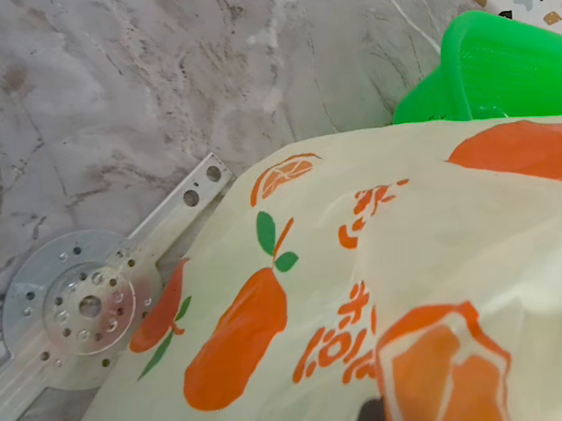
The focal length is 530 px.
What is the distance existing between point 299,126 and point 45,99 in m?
0.15

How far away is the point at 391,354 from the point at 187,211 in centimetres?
22.5

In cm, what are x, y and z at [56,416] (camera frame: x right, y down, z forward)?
(-9.2, 8.1, 27.0)

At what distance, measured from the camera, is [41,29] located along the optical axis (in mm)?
295

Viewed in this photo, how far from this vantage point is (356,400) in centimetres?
12.6

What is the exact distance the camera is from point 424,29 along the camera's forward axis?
490 mm

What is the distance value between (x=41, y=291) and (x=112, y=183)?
0.06 meters

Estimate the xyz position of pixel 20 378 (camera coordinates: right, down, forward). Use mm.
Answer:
(-104, 63, 263)

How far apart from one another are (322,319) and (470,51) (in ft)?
1.02

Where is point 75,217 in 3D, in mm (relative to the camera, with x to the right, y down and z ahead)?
(-96, 1, 288)

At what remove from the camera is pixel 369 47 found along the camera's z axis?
1.427 feet

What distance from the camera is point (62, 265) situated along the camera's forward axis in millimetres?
279

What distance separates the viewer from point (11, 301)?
26.7 centimetres

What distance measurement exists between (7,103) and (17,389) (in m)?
0.12

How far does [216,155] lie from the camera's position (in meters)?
0.34

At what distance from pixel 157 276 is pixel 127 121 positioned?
8.0 centimetres

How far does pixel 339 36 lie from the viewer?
417 millimetres

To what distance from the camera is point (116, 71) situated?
1.024ft
